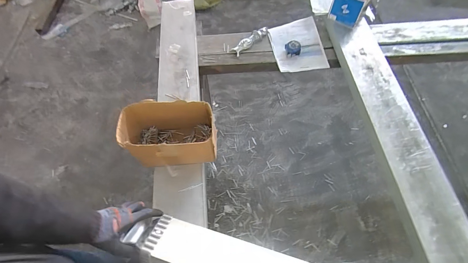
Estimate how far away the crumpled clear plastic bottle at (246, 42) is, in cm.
110.9
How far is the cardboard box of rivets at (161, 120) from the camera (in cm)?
74.7
